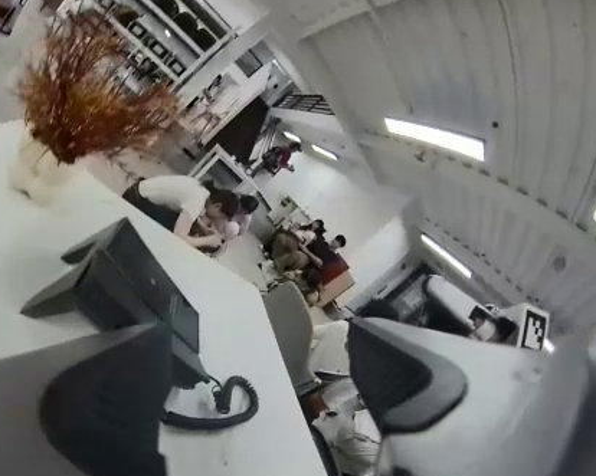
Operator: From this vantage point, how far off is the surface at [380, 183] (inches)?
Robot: About 174.9 inches.
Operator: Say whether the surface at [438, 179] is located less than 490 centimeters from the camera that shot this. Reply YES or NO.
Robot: YES.
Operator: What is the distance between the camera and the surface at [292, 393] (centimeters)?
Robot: 41.5 centimeters.
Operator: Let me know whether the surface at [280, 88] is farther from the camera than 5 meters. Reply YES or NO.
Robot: YES.
